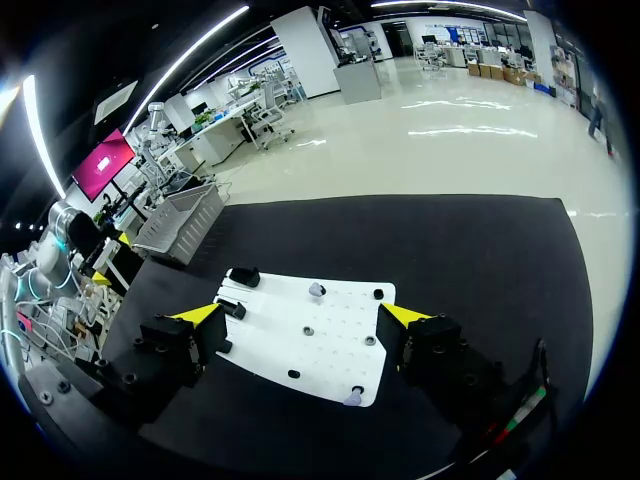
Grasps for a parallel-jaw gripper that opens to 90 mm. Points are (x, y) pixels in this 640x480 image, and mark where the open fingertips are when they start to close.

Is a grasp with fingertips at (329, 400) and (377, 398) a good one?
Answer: Yes

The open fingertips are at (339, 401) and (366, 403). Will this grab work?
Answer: Yes

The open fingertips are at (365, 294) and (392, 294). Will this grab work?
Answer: Yes

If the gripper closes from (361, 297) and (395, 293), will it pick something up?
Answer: Yes

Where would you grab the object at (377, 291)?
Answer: [[357, 294], [400, 294]]

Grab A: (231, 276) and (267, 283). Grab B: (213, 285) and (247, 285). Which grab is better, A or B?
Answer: A

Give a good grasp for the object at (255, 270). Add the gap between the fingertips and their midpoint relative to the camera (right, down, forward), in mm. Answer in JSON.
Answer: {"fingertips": [[243, 298], [251, 263]], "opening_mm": 68, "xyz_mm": [-101, 78, 342]}

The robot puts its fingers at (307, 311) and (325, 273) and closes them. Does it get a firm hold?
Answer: Yes

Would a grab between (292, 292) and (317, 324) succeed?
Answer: No

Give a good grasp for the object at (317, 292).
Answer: [[307, 301], [330, 283]]

